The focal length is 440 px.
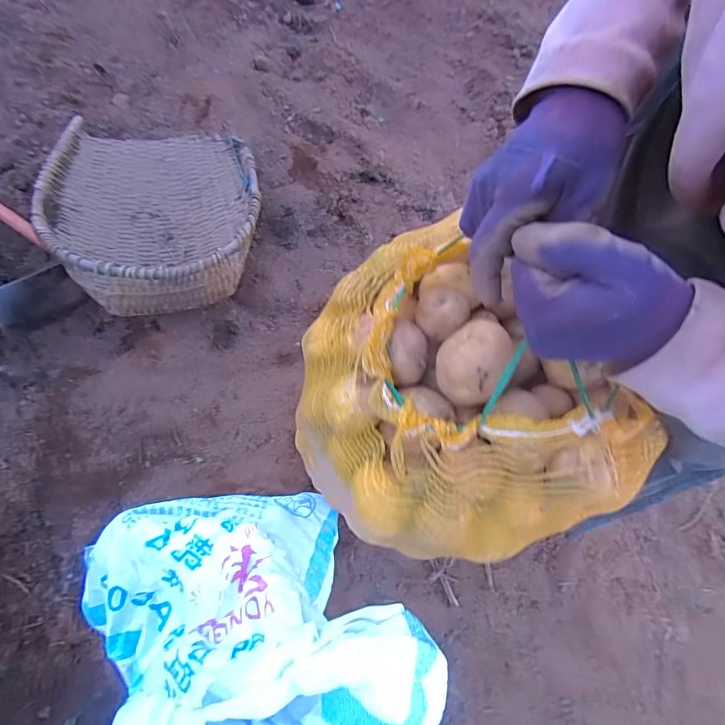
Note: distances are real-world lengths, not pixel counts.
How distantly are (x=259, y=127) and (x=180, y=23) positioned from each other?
510mm

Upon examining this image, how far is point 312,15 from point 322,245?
99.3 cm

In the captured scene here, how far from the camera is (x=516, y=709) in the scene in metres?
0.99

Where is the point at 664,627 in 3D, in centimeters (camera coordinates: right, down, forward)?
(72.9, 64.1, 106.4)

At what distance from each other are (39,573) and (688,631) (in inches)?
59.21

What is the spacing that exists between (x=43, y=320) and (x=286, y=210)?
0.67m

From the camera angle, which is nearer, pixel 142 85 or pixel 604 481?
pixel 604 481

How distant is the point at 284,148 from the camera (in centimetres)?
129.5

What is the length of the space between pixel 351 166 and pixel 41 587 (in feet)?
4.27

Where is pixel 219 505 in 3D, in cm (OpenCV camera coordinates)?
(-28.6, 28.4, 87.8)

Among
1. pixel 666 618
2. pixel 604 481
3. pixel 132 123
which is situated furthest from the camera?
pixel 132 123

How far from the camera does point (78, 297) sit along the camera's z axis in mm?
1055

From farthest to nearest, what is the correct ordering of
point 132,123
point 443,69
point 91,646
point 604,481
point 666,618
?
point 443,69 > point 132,123 > point 666,618 > point 91,646 > point 604,481

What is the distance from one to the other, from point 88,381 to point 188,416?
25.8 cm

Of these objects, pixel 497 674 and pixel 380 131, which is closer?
pixel 497 674

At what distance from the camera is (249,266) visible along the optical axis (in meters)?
1.20

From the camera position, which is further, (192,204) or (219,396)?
(192,204)

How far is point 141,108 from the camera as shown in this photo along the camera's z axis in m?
1.36

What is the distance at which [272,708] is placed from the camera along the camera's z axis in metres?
0.38

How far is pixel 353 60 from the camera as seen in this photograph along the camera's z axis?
4.844 feet

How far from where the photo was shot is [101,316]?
107.5cm

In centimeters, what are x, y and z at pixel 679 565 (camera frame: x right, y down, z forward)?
(82.4, 52.7, 114.3)

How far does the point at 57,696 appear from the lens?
883mm
